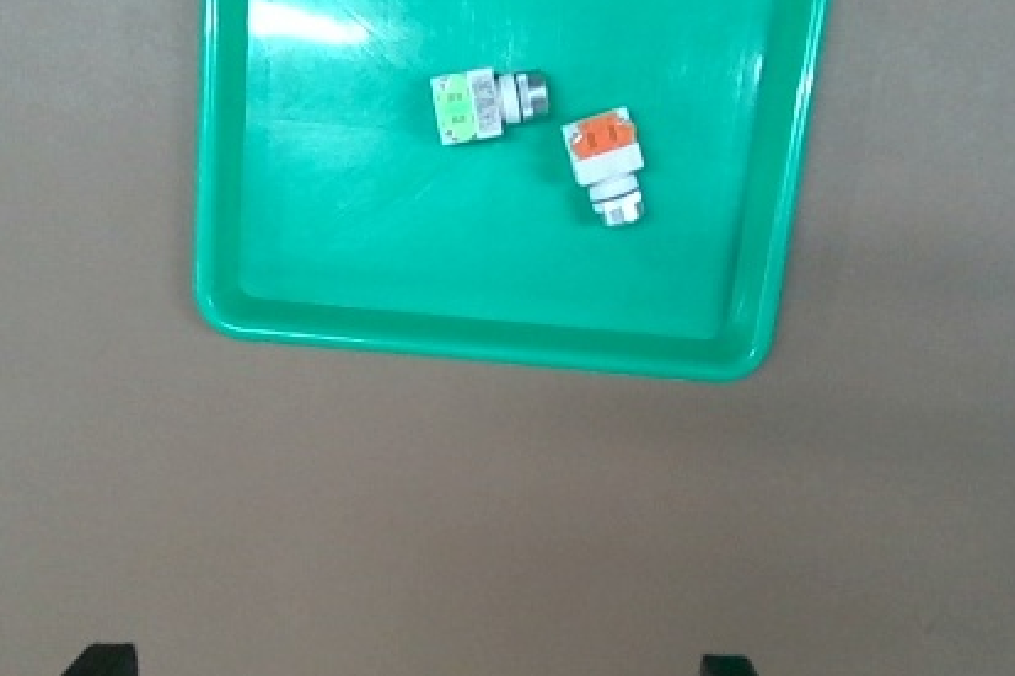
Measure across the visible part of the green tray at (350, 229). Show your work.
Real span ≈ 33.4 cm
Edge pixels: (203, 100), (800, 155)
Apparent span = √((800 - 203)² + (155 - 100)²) = 600 px
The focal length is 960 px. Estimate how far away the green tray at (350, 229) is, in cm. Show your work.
Distance from the camera = focal length × real span / apparent span = 960 × 33.4 / 600 = 53.4 cm
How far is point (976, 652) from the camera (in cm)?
64.0
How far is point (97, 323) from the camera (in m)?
0.57
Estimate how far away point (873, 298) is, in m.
0.58
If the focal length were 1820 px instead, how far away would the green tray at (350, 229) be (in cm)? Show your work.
Distance from the camera = focal length × real span / apparent span = 1820 × 33.4 / 600 = 101.3 cm
